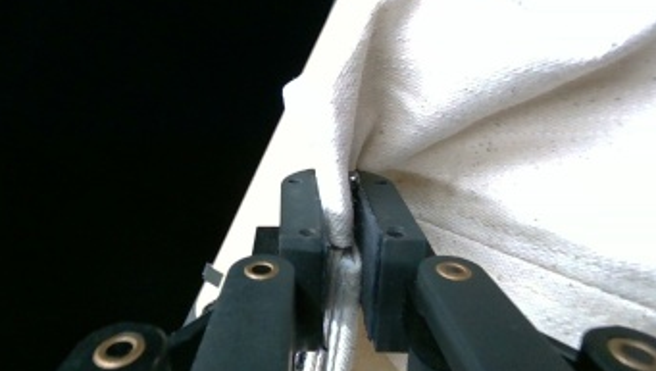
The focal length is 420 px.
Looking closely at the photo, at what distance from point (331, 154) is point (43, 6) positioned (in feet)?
3.428

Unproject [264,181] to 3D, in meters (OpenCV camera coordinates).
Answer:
(-0.092, -0.006, 0.600)

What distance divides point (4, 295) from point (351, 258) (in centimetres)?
120.5

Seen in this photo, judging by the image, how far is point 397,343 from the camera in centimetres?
8.2

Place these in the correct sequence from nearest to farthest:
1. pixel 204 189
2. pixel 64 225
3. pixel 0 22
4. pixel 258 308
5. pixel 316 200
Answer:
pixel 258 308, pixel 316 200, pixel 0 22, pixel 64 225, pixel 204 189

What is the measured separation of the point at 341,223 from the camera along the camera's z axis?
9.2 cm

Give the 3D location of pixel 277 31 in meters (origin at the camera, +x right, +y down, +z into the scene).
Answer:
(-0.144, -0.440, 1.179)

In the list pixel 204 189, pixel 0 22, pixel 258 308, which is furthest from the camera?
pixel 204 189

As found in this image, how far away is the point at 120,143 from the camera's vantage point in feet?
3.307

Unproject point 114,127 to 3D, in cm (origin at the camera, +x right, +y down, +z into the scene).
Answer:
(-52.6, -14.2, 99.1)

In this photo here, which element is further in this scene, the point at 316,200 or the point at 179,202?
the point at 179,202

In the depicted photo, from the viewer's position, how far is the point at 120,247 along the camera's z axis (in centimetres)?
109.4

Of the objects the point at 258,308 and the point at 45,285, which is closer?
the point at 258,308

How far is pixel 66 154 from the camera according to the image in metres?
0.945

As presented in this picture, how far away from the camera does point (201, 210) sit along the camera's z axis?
119.6cm

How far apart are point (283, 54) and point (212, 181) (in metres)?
0.425

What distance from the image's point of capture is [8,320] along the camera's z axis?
39.07 inches

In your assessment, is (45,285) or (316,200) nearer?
(316,200)

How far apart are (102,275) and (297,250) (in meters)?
1.204

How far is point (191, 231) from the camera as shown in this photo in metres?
1.201

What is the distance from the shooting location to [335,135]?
3.61 inches

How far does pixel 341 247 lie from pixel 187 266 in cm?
123.8

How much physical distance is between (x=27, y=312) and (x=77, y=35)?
0.705 meters
